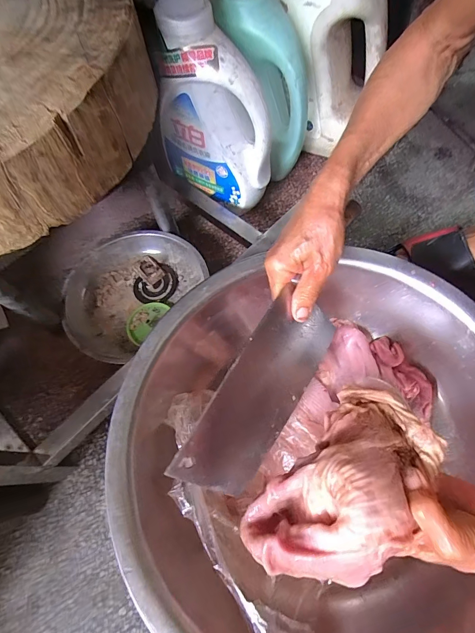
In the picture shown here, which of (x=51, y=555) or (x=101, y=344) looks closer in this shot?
(x=51, y=555)

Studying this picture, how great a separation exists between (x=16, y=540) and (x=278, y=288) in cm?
42.9

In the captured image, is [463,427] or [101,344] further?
[101,344]

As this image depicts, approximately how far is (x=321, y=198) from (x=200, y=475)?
0.905ft

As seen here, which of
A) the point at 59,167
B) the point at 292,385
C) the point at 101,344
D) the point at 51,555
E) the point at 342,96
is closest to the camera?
the point at 59,167

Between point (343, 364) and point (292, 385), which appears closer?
point (292, 385)

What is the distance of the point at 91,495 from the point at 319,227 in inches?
16.36

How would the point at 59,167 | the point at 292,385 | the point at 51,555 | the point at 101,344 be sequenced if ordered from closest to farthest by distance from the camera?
the point at 59,167 < the point at 292,385 < the point at 51,555 < the point at 101,344

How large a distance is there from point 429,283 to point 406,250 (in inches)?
5.51

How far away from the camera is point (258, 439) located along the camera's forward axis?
1.135 feet

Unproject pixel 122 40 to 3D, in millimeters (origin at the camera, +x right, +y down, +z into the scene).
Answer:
(-101, -248, 318)

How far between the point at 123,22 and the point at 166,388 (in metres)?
0.383

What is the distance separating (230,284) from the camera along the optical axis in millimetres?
410

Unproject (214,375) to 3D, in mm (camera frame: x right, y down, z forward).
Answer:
(-29, 83, 459)

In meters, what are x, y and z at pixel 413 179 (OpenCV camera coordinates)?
(0.340, -0.260, 0.616)

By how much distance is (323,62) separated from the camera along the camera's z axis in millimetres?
505

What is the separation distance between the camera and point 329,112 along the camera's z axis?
0.566 metres

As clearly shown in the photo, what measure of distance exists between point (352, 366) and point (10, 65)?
465 mm

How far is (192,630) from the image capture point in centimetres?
27.0

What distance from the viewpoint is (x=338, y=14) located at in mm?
452

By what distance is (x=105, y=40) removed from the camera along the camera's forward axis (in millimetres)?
319

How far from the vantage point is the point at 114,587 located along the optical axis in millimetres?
381

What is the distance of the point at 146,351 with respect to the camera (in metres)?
0.371
